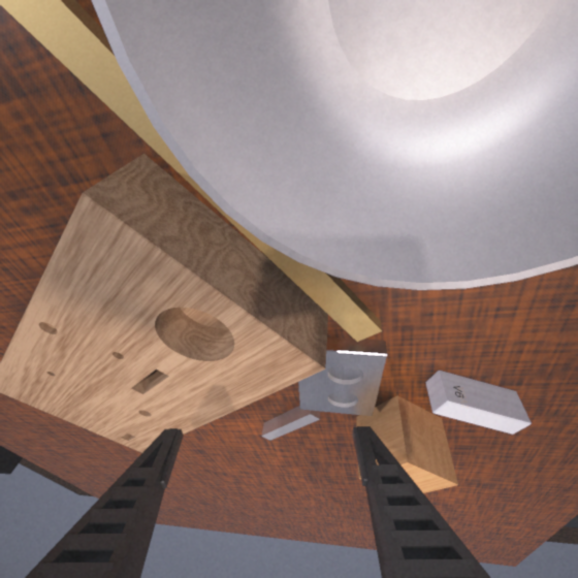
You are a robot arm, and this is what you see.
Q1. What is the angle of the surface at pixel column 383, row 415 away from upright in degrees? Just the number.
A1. 0

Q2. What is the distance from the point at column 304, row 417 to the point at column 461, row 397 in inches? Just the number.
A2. 4.5

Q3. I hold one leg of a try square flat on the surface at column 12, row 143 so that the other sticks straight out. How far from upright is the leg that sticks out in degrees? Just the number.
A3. 0

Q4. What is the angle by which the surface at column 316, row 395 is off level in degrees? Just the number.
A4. 0

